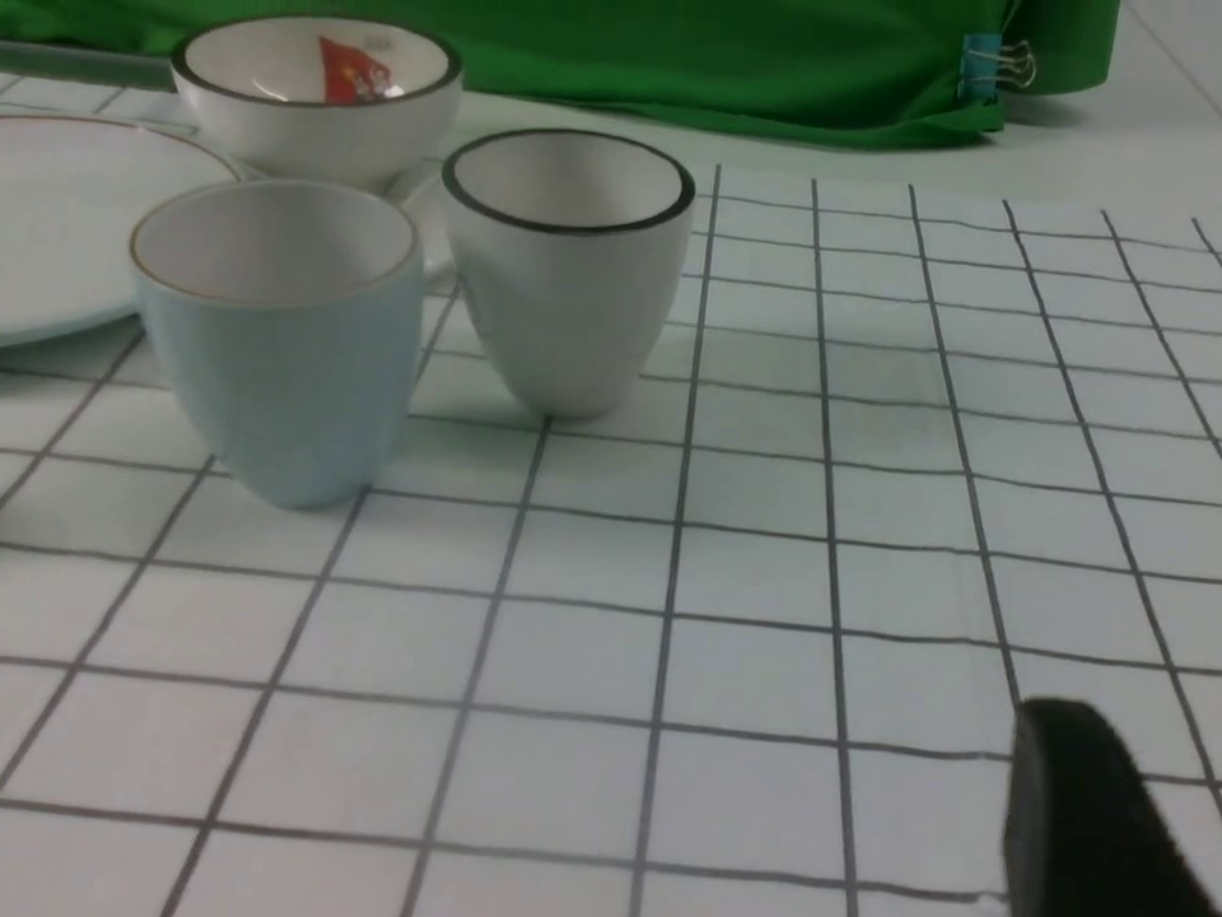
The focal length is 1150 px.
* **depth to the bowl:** 44.8 centimetres
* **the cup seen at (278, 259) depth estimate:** 35.3 centimetres
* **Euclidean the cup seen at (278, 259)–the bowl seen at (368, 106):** 12.3 centimetres
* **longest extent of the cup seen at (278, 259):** 9.7 centimetres
